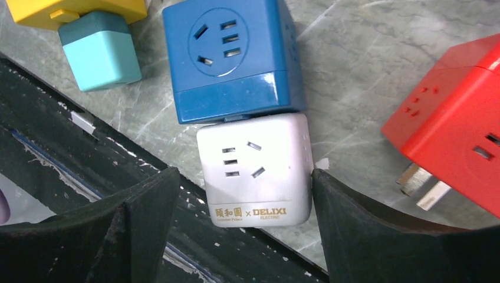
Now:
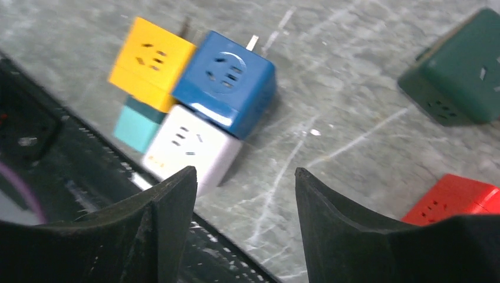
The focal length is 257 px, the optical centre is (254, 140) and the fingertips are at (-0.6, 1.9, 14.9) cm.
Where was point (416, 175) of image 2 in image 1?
[404, 60]
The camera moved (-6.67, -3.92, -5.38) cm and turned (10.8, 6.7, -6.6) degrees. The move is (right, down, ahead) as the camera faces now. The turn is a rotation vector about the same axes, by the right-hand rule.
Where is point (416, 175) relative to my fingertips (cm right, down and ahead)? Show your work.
In image 1: (404, 60)
Lens distortion: small
Corrected for the turn = (404, 60) rotated by (-10.8, -6.7, 6.6) degrees = (367, 128)
Shift in x = 367 − 416 = -49 px
Pixels from centre = 367 − 254 = 113 px
Depth = (focal length × move right − pixels from centre × move ahead) / shift = (257 × (-6.67) − 113 × (-5.38)) / (-49) = (-1714.19 − (-607.94)) / (-49) = -1106.25 / (-49) = 22.6 cm
Right of the camera ≈ 14.4 cm
Down from the camera ≈ 3.1 cm
From the fingertips = (right, down, depth) − fingertips = (14.4, 3.1, 22.6) − (-0.6, 1.9, 14.9) = (15.0, 1.2, 7.7) cm
Between the fingers? no
